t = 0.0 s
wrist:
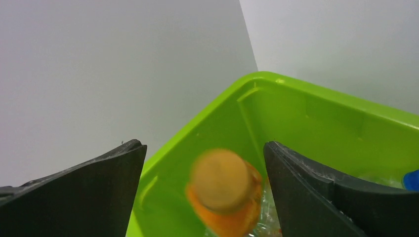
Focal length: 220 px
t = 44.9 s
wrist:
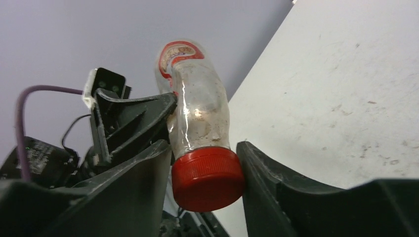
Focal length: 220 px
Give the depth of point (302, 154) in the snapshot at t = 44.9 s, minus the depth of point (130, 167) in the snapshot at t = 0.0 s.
28.2 cm.
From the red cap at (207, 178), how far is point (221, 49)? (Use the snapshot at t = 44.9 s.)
Approx. 63.4 cm.
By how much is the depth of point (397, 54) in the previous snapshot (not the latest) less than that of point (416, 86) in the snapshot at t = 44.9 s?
6.6 cm.
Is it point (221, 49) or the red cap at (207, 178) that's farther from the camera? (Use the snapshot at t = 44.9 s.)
Point (221, 49).
